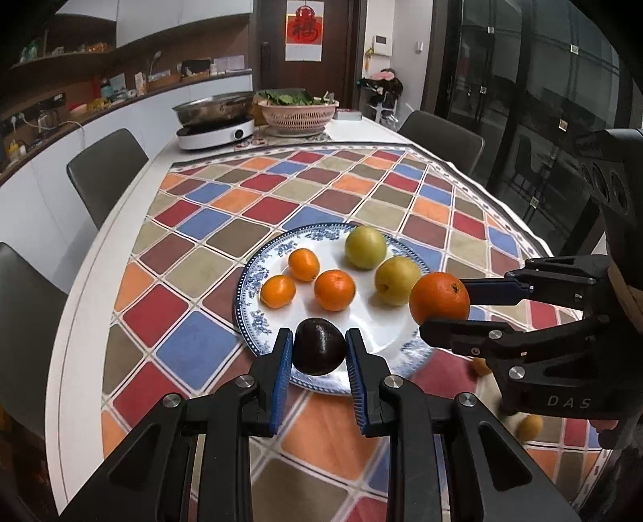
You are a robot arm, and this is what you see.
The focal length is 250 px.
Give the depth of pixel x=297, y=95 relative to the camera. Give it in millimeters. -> 691
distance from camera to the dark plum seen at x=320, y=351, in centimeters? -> 10.7
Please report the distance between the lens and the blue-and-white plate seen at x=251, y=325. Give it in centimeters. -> 21.7
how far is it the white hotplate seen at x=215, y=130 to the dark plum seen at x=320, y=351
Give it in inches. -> 26.2
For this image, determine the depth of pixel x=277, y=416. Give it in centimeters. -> 7.2
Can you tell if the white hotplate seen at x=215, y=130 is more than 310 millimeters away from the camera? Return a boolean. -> True
